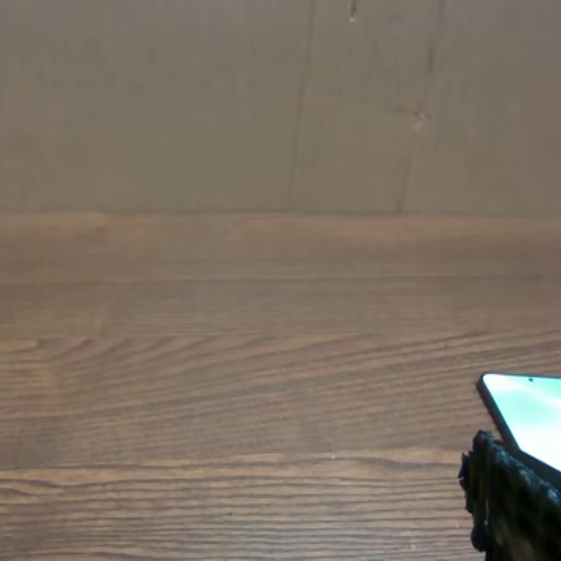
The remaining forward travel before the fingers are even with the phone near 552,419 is 18.7cm.
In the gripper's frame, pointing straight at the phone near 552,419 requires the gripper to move down.
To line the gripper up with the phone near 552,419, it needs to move 21.1cm to the right.
